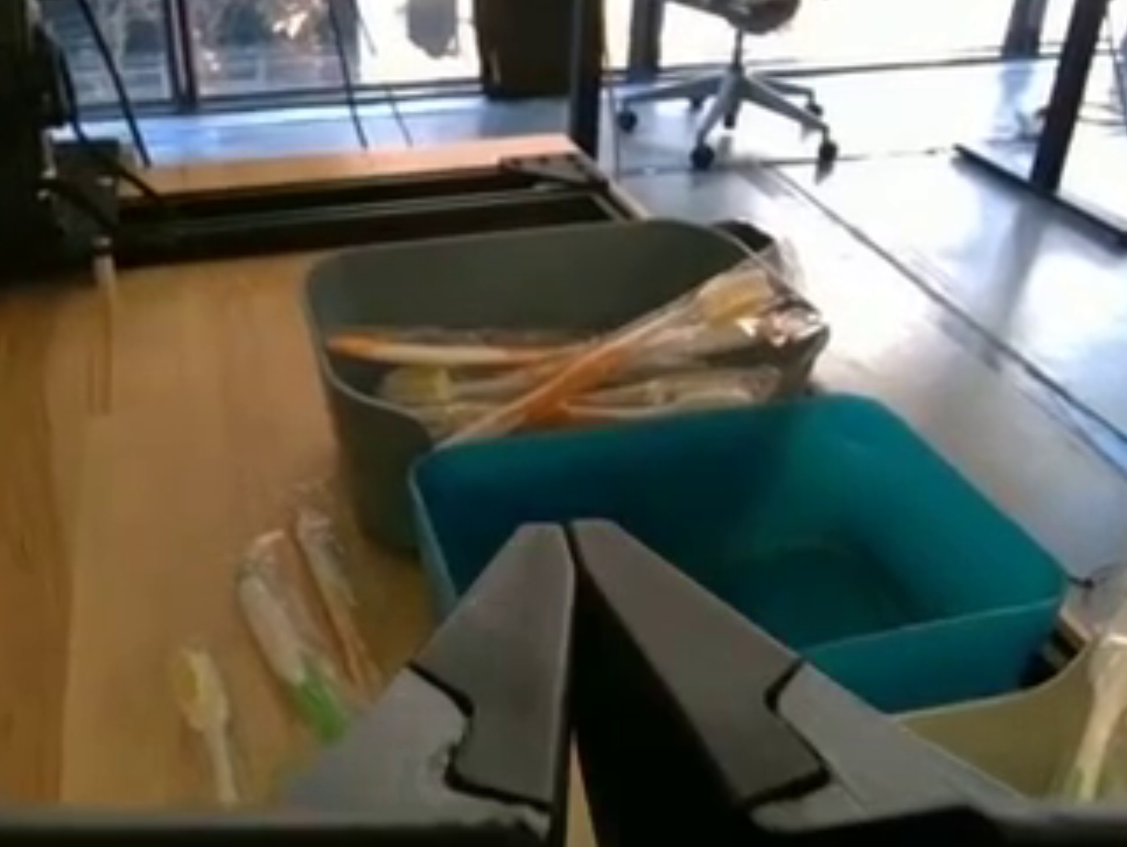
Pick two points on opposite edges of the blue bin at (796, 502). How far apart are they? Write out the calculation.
Real size ≈ 20.6 cm
Opposite edges: (424, 460), (1057, 593)
Size in pixels = √((1057 − 424)² + (593 − 460)²) = 647 px
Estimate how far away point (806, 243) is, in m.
2.826
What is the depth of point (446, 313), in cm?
53.0
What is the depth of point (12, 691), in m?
0.384
